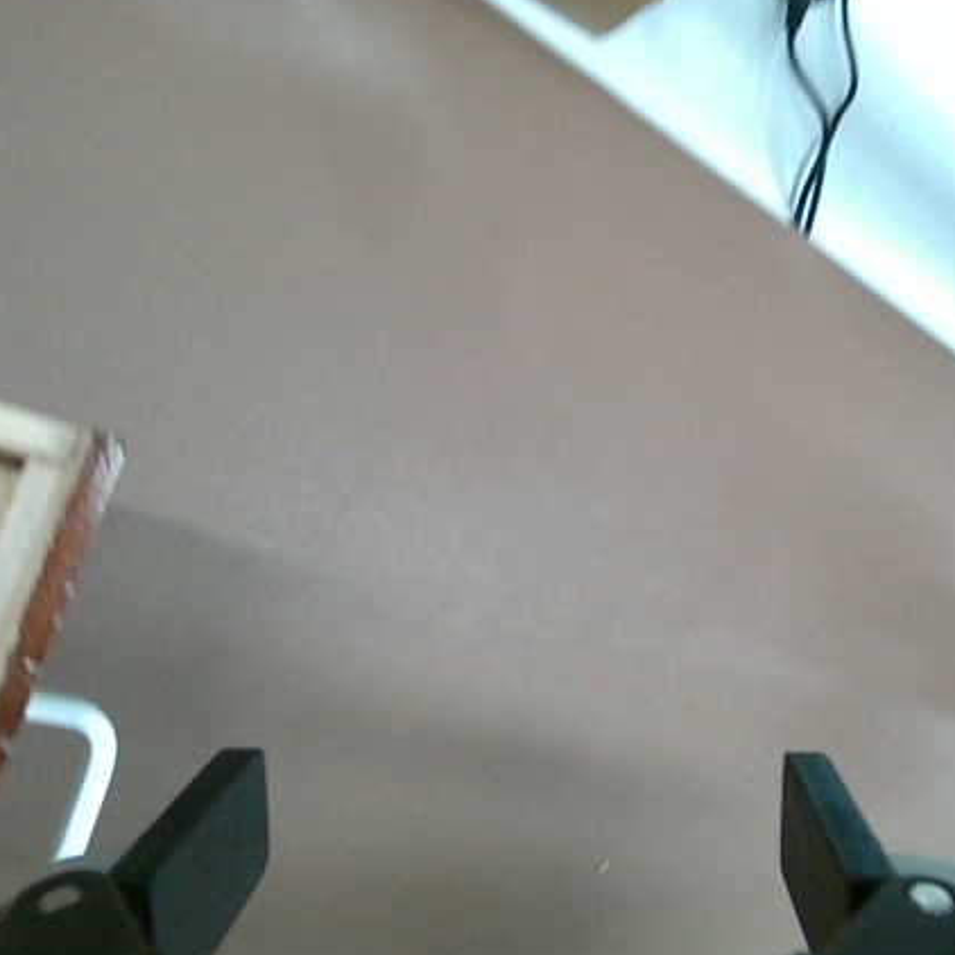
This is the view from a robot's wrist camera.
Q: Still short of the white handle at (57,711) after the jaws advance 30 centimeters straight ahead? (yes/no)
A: no
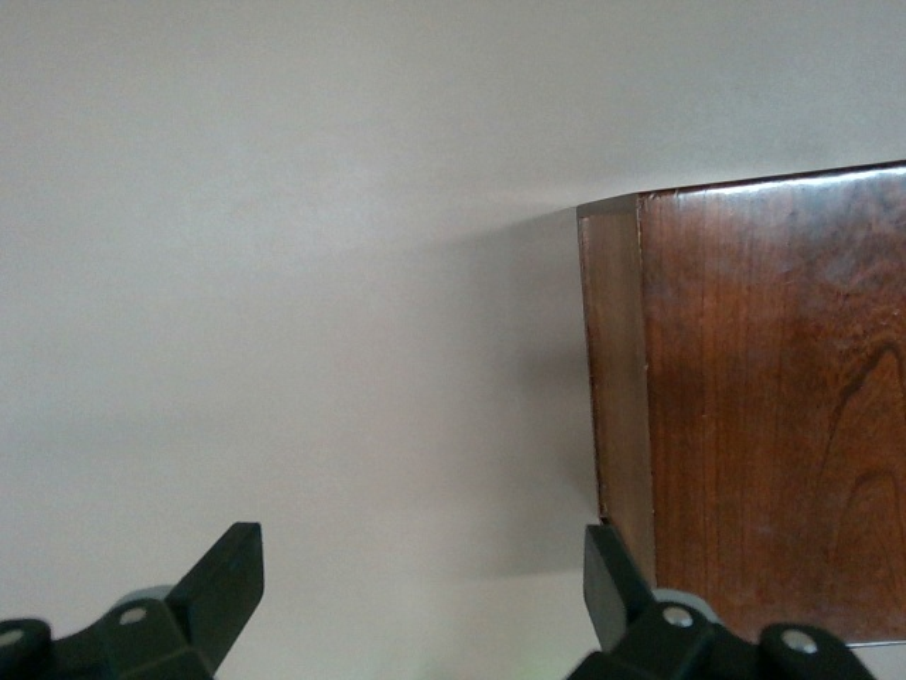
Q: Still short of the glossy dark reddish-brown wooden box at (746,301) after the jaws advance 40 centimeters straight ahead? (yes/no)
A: no
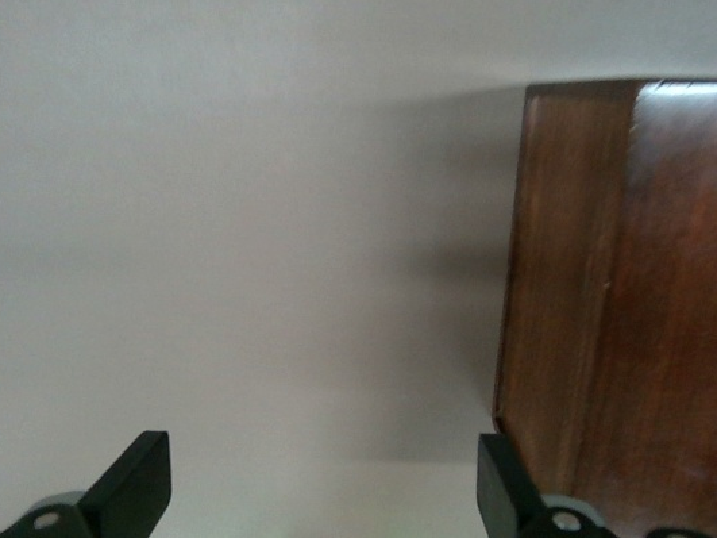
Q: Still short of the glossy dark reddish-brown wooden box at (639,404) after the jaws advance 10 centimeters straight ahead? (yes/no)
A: yes
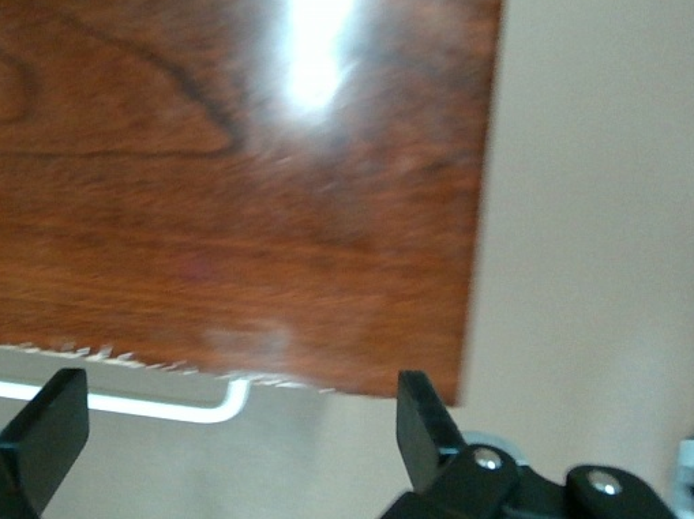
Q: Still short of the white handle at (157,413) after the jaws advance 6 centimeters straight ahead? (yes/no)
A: yes
